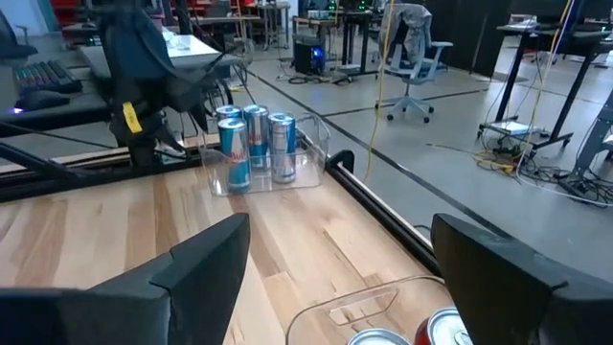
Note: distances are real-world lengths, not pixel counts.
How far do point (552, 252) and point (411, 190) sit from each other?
0.894 metres

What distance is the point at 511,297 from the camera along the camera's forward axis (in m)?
0.069

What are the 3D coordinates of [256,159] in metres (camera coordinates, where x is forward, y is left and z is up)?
(0.614, 0.108, 0.029)

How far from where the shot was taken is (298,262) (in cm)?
46.6

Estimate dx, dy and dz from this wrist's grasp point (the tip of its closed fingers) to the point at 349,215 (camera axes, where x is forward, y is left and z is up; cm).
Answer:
(46.1, -5.9, -5.6)

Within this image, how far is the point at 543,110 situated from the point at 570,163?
1110 millimetres

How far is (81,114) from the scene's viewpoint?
0.867 metres

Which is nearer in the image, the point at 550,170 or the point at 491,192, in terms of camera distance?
the point at 491,192

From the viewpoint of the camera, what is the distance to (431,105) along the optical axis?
3944 mm

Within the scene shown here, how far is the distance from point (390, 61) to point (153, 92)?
3557 millimetres

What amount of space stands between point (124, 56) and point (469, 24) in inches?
239.37

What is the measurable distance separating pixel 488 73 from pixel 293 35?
3.461m

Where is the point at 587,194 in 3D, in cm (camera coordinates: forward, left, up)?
(225.5, -201.8, -14.5)

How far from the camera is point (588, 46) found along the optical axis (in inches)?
93.38

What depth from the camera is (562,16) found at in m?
2.391

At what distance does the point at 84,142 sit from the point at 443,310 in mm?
962

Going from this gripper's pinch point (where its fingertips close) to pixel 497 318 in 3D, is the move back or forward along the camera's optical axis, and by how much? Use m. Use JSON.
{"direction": "back", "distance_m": 0.035}

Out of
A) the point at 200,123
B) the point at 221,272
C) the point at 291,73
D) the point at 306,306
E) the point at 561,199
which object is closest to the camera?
the point at 221,272

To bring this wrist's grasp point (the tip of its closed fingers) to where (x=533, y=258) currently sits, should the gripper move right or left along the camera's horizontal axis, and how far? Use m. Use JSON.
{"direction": "right", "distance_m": 0.042}

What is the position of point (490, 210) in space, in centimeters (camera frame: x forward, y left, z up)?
(209.5, -121.4, -24.4)

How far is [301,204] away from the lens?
0.595 meters

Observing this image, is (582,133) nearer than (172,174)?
No

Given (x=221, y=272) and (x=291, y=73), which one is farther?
(x=291, y=73)

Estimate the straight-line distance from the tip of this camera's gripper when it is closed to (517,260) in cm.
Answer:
5.3

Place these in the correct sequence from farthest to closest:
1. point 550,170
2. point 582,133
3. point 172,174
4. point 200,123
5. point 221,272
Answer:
1. point 582,133
2. point 550,170
3. point 172,174
4. point 200,123
5. point 221,272

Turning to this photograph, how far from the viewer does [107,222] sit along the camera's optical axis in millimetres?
536

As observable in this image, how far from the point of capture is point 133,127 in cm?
43.5
